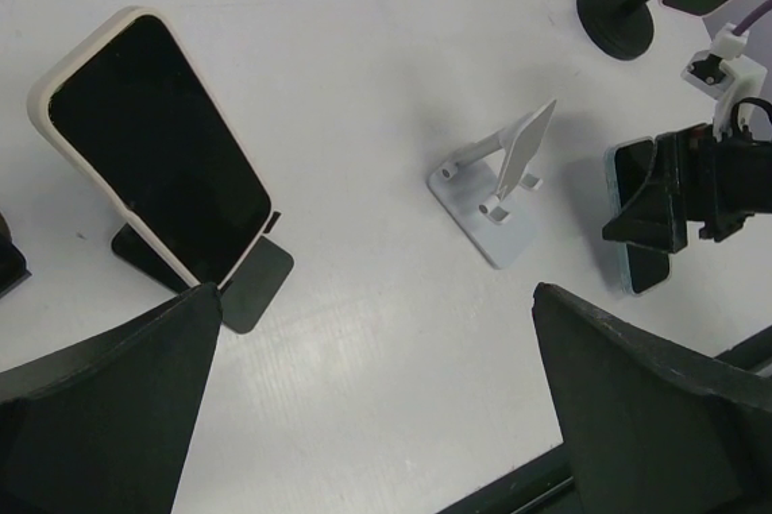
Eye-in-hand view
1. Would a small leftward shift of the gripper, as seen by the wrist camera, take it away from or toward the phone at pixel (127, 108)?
toward
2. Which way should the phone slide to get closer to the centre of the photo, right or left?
right
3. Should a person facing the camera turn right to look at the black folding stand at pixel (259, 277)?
yes
